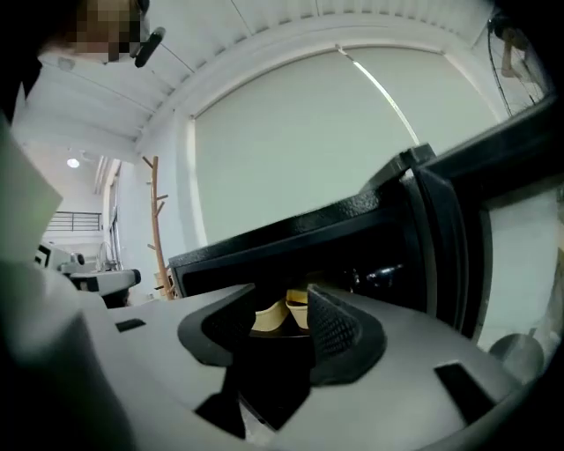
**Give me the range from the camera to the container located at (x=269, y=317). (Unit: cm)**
20.2cm

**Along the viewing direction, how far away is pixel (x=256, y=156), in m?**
0.879m

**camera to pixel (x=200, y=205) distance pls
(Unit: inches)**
40.3in

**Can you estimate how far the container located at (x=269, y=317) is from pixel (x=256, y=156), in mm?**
941mm

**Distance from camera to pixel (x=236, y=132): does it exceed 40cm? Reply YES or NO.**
YES

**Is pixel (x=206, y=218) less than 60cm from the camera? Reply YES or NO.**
NO

